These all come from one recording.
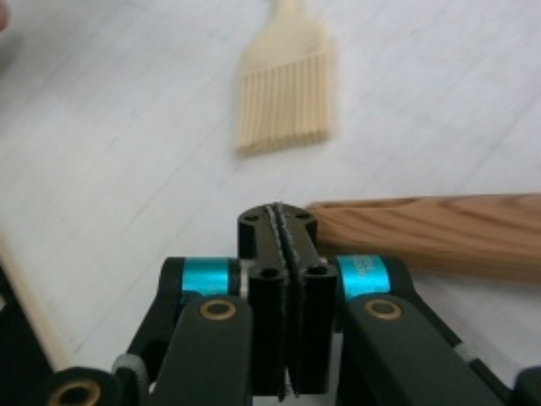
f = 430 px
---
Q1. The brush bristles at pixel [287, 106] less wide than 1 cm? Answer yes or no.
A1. No.

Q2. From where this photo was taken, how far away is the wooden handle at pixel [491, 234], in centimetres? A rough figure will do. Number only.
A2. 9

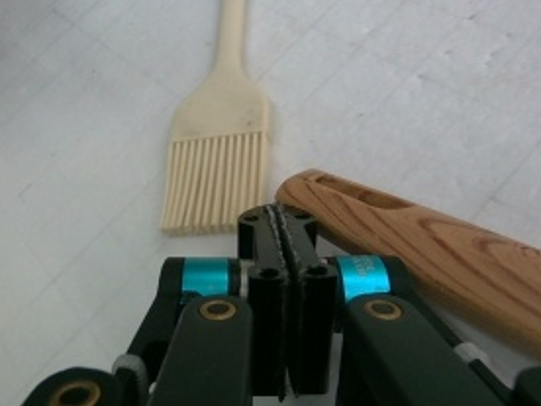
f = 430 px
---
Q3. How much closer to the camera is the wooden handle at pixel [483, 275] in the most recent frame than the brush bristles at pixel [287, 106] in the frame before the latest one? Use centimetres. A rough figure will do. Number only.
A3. 4

